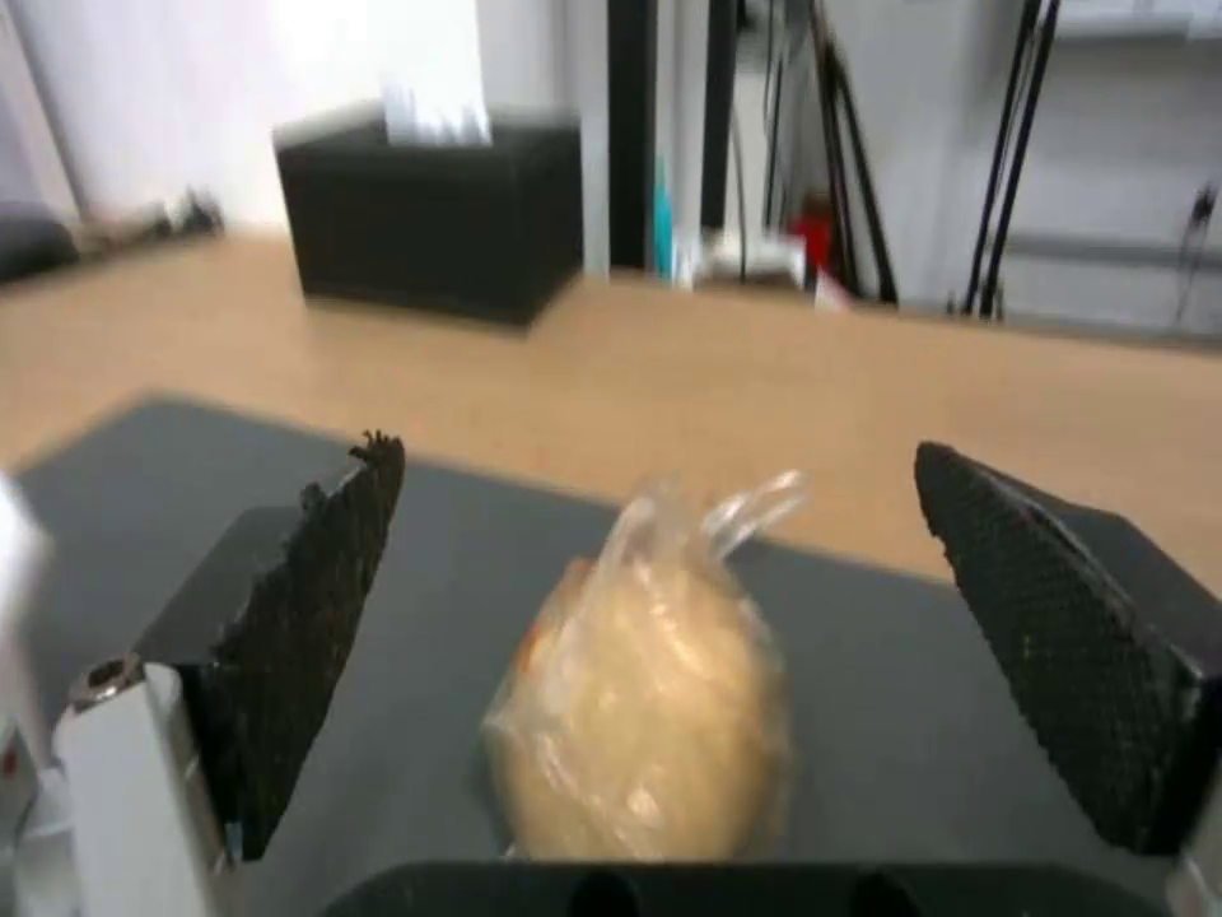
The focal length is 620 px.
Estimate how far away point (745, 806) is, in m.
0.157
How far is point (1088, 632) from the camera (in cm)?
8.1
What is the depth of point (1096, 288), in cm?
230.7
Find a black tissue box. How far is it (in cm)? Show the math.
Location: (465, 231)
Edge pixels: (288, 211), (582, 226)
Size in pixels = √((582 − 288)² + (226 − 211)²) = 294 px
Real size ≈ 22.8 cm
Depth = focal length × real size / size in pixels = 620 × 22.8 / 294 = 48.1 cm
